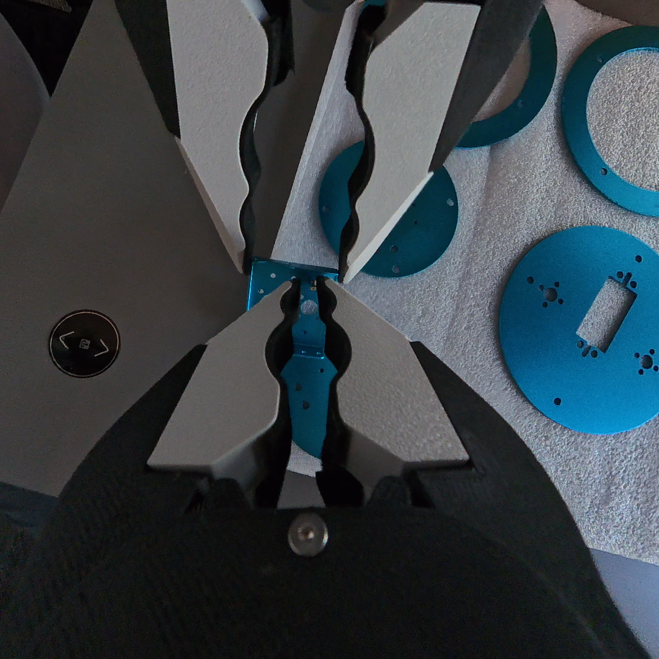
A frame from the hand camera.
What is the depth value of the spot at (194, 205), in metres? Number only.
0.168
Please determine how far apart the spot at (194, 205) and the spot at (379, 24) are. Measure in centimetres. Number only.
12.4
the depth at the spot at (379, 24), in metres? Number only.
0.081
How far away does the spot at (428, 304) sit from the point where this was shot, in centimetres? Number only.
18.4
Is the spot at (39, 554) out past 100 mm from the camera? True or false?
False.
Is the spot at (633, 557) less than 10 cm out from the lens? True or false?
False.
